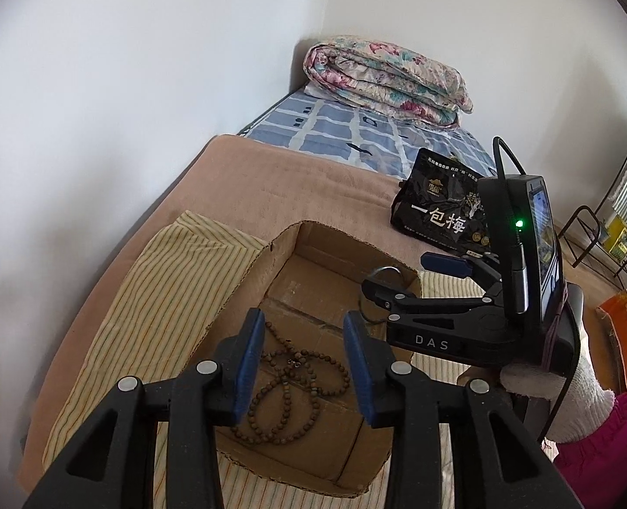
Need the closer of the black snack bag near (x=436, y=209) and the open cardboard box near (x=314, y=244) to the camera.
open cardboard box
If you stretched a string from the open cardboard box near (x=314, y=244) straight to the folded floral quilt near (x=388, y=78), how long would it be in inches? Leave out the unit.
37.2
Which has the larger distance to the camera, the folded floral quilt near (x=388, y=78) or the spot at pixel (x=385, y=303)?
folded floral quilt near (x=388, y=78)
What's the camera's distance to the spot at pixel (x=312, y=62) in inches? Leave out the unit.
34.0
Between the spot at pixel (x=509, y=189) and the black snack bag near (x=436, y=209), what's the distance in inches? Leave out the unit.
13.1
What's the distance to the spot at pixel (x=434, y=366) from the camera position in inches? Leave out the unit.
11.4
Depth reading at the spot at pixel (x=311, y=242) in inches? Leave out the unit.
13.4
